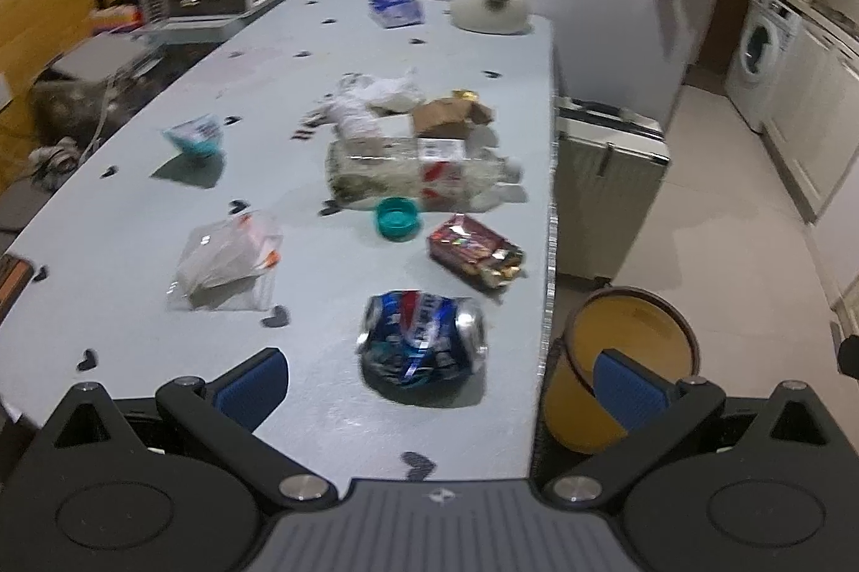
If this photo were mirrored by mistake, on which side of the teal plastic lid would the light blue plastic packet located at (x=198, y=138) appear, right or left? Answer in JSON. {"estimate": "right"}
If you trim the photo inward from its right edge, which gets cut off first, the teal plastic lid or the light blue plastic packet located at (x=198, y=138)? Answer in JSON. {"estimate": "the teal plastic lid"}
